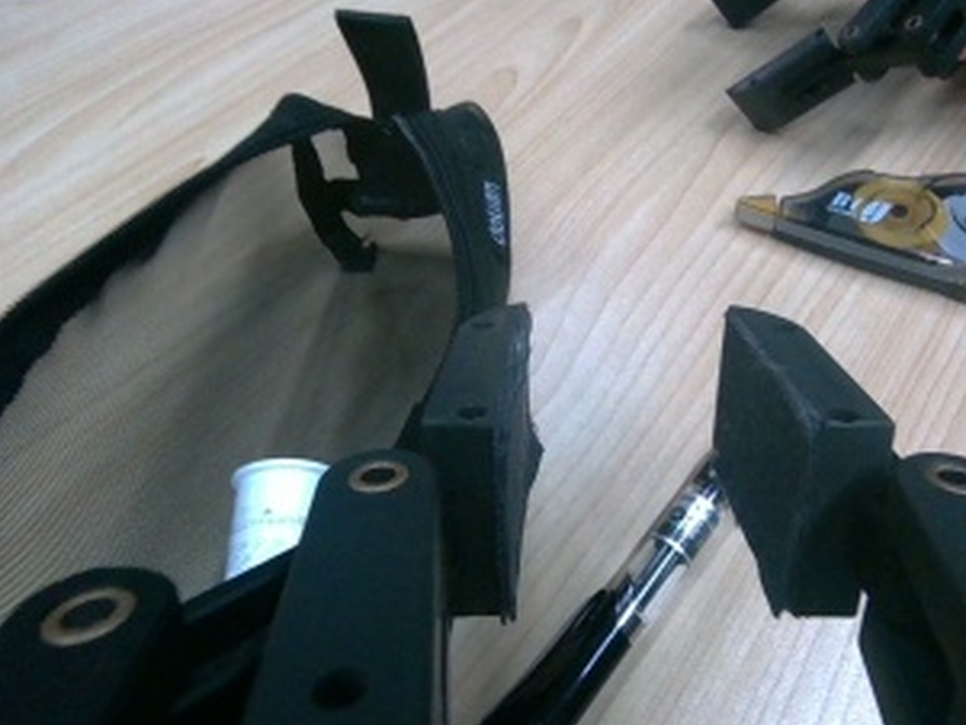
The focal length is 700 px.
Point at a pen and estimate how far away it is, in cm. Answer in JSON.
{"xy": [588, 643], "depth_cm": 15.8}
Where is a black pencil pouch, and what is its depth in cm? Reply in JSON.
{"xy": [239, 338], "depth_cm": 22.0}
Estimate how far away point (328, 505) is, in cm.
6.7
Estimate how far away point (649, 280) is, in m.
0.23
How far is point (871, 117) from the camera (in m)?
0.28
